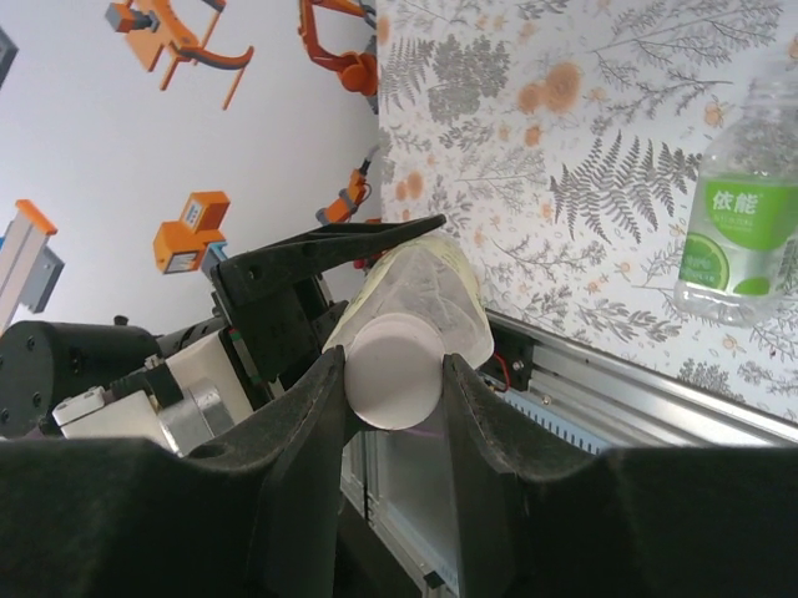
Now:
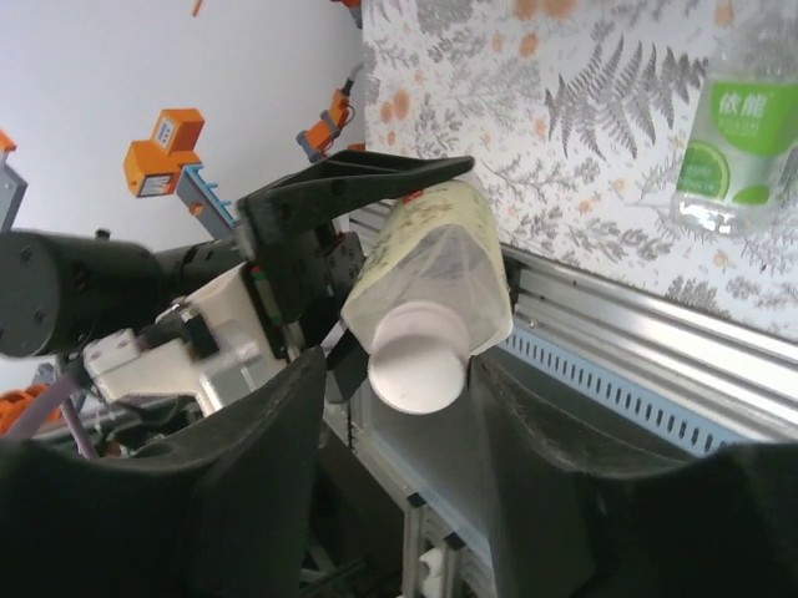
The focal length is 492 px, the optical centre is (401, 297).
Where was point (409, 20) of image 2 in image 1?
[421, 110]
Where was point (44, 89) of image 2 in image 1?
[86, 178]
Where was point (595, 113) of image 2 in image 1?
[598, 200]
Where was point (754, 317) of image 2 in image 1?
[769, 402]
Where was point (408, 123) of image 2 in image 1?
[421, 203]
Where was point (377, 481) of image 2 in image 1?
[393, 557]
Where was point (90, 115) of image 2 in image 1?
[125, 200]
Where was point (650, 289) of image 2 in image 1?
[662, 370]
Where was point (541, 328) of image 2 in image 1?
[556, 405]
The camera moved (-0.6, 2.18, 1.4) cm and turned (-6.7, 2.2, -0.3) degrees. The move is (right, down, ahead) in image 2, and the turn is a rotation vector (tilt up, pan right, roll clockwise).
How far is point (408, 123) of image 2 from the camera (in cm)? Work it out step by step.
In image 1: (421, 203)
Lens distortion: small
Without the rotation = (421, 203) rotated by (6.7, -2.2, 0.3) degrees = (403, 142)
Disparity in y = 142 - 123 = 19 px
Pixels from centre = 142 - 297 = -155 px
Depth = (focal length * move down - pixels from centre * move ahead) / disparity = (492 * 2.18 - (-155) * 1.4) / 19 = (1072.56 - (-217)) / 19 = 1289.56 / 19 = 67.9 cm
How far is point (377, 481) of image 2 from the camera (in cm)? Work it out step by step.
In image 1: (393, 557)
Lens distortion: small
Without the rotation = (393, 557) rotated by (6.7, -2.2, 0.3) degrees = (374, 488)
Disparity in y = 488 - 481 = 7 px, too small to triangulate
Estimated depth ≈ 104.9 cm
